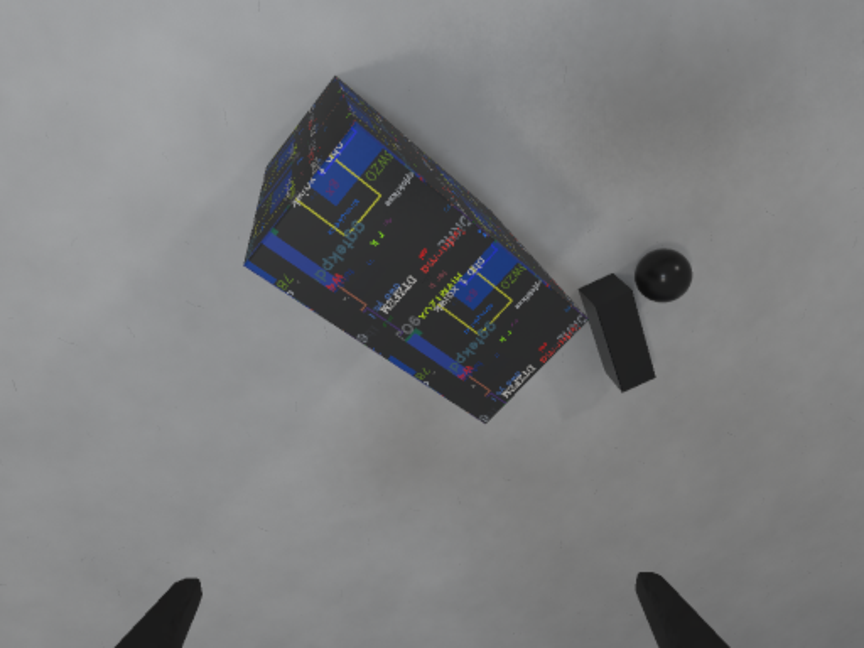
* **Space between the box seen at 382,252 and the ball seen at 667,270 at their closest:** 125 millimetres
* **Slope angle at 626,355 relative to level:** 0°
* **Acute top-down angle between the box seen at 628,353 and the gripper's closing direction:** 67°
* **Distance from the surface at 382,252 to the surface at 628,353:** 298 millimetres
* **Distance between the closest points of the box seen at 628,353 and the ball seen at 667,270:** 10 millimetres
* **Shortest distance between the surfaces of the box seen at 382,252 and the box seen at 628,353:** 102 millimetres
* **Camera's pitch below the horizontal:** 61°
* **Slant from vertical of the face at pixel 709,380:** 90°
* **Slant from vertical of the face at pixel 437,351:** 90°
